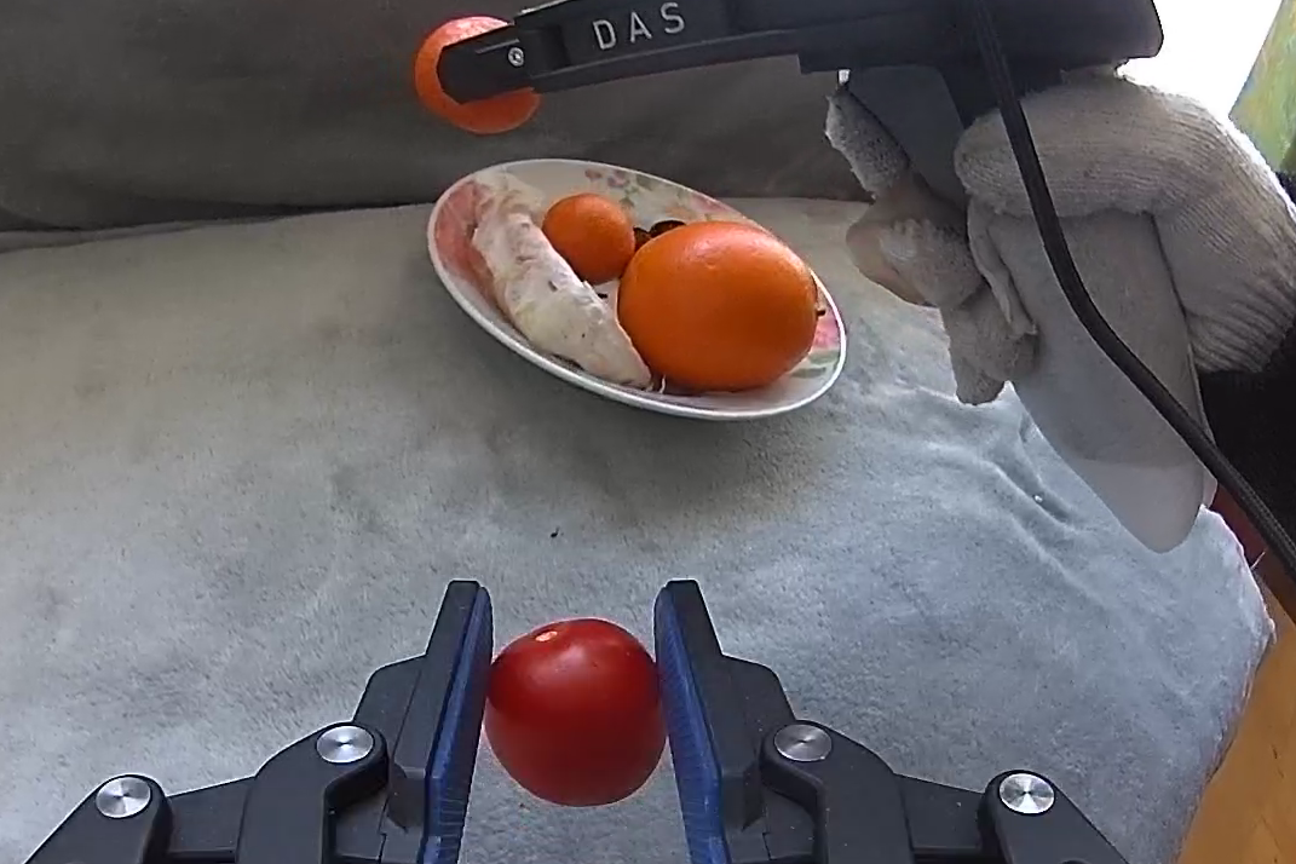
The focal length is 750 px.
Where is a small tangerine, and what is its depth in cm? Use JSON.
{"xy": [588, 234], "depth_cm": 27.4}
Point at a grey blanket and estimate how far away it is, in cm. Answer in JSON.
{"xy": [44, 479], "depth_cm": 18.5}
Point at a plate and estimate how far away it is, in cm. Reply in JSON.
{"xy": [781, 401], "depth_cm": 26.1}
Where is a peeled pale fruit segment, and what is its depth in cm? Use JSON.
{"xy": [552, 299], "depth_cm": 25.5}
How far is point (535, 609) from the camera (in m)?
0.204
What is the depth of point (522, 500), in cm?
23.4
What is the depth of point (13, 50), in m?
0.197
